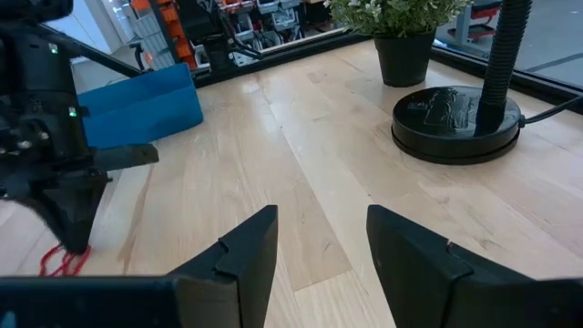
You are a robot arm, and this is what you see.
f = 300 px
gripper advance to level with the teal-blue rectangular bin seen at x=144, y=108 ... 0.35 metres
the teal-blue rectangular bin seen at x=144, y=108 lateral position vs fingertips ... 0.24 metres left
